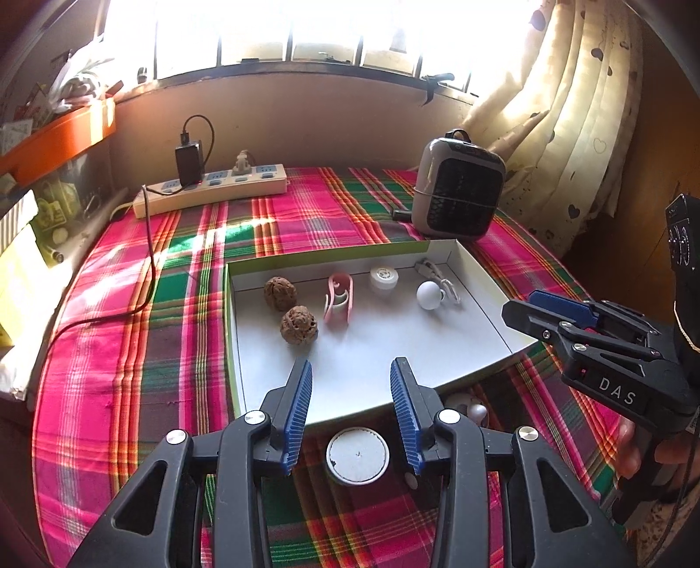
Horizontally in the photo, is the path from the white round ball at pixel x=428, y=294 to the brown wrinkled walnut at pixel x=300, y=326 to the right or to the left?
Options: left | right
left

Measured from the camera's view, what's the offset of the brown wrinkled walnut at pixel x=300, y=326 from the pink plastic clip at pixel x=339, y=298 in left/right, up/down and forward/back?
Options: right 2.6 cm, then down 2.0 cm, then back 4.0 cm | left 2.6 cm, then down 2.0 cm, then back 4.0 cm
left 2.6 cm, then down 2.0 cm, then back 4.0 cm

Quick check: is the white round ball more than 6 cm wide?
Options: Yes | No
No

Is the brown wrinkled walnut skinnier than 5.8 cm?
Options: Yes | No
Yes

